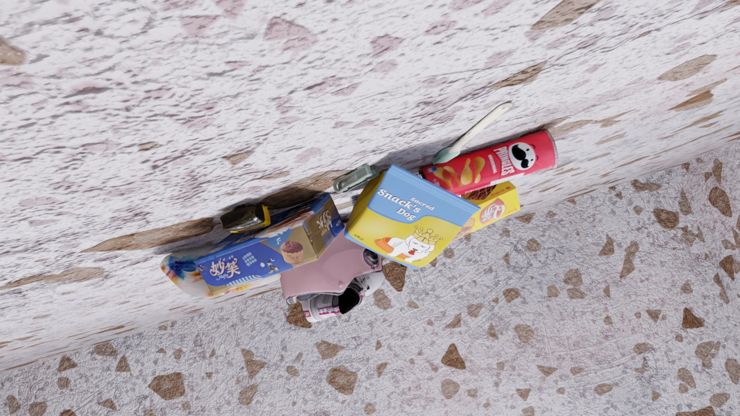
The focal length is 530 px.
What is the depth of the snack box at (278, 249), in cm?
88.6
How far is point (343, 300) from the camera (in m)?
1.276
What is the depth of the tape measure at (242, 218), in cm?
82.0
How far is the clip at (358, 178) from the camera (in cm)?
81.9
